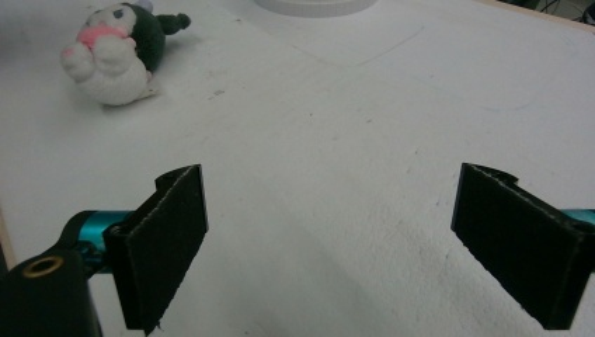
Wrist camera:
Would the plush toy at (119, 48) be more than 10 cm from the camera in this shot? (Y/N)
Y
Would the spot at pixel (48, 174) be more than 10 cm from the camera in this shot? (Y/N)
Y
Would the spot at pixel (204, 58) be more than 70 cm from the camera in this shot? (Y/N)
N
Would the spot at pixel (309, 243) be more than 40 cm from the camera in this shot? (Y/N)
N
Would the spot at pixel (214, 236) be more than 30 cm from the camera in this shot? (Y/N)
N
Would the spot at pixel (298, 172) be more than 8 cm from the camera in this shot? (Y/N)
Y
